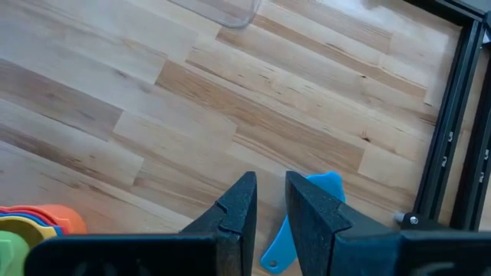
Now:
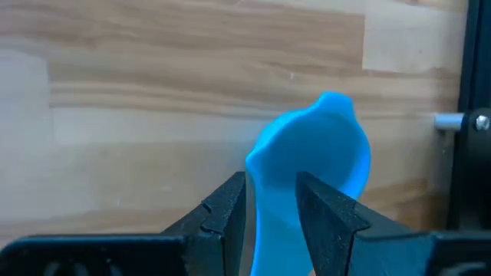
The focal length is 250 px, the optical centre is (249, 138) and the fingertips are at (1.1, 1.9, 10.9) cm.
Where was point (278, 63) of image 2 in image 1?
[317, 155]
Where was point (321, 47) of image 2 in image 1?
[339, 156]
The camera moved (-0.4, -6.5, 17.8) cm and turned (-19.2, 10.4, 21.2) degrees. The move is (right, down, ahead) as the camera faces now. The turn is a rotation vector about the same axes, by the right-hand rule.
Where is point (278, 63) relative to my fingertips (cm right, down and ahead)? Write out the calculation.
Same point in image 1: (317, 155)
Lens distortion: small, but the shift is too small to rely on once the turn is undone
Depth by eye ≈ 14.2 cm
Right of the camera = (x − centre x) × depth ÷ focal length = (278 − 249) × 14.2 ÷ 250 = 1.6 cm
Down from the camera = (y − centre y) × depth ÷ focal length = (63 − 138) × 14.2 ÷ 250 = -4.3 cm
Offset = (right, down, depth) − fingertips = (1.6, -4.3, 14.2) − (1.1, 1.9, 10.9) = (0.5, -6.2, 3.3) cm
Is that point where the fingertips would close? no
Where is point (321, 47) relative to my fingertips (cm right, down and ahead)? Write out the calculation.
Same point in image 1: (339, 156)
Lens distortion: small
Without the rotation = (339, 156) rotated by (19.2, -10.4, -21.2) degrees = (279, 47)
Shift in x = 279 − 321 = -42 px
Pixels from centre = 279 − 249 = 30 px
Depth = (focal length × move right − pixels from centre × move ahead) ÷ shift = (250 × (-0.4) − 30 × 17.8) ÷ (-42) = (-100 − 534) ÷ (-42) = -634 ÷ (-42) = 15.1 cm
Right of the camera = (x − centre x) × depth ÷ focal length = (321 − 249) × 15.1 ÷ 250 = 4.3 cm
Down from the camera = (y − centre y) × depth ÷ focal length = (47 − 138) × 15.1 ÷ 250 = -5.5 cm
Offset = (right, down, depth) − fingertips = (4.3, -5.5, 15.1) − (1.1, 1.9, 10.9) = (3.2, -7.4, 4.2) cm
Is that point where the fingertips would close? no
